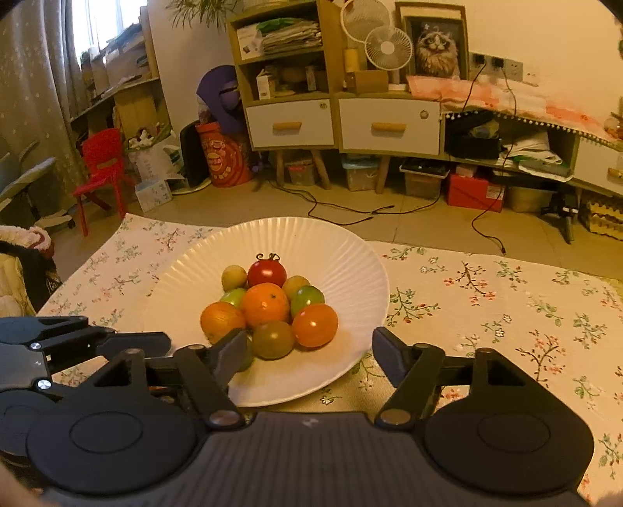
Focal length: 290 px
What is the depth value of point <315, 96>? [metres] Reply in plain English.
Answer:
The depth is 0.924 metres.
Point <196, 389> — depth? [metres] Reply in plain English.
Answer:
It's 0.064 metres away.
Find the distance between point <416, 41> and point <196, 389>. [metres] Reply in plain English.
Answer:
approx 1.277 metres
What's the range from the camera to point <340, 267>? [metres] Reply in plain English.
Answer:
Close to 0.263 metres.
